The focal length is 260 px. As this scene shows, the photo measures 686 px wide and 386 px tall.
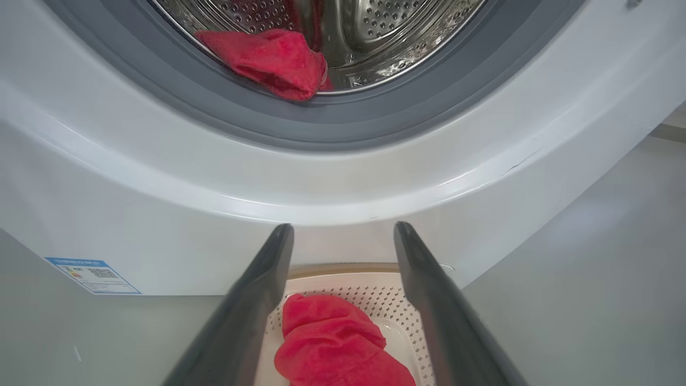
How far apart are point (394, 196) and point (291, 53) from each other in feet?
0.561

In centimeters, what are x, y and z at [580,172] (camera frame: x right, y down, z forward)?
(22.2, -3.0, 23.7)

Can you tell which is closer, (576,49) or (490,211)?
(576,49)

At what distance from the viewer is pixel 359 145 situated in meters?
0.249

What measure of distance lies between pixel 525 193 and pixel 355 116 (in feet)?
0.615

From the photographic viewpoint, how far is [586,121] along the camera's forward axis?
0.204 metres

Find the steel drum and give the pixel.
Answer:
(386, 32)

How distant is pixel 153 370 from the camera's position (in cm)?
33.1

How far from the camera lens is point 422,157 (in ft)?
0.829

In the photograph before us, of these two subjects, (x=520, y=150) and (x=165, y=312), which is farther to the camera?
(x=165, y=312)

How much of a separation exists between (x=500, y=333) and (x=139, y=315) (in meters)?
0.586

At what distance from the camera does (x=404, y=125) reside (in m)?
0.237

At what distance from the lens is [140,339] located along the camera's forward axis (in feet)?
1.136

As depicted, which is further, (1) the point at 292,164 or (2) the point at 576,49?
(1) the point at 292,164

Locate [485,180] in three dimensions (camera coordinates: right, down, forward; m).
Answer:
(0.141, -0.024, 0.258)

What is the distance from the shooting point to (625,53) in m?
0.165

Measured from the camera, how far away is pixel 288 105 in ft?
0.769

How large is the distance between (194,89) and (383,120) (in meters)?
0.162
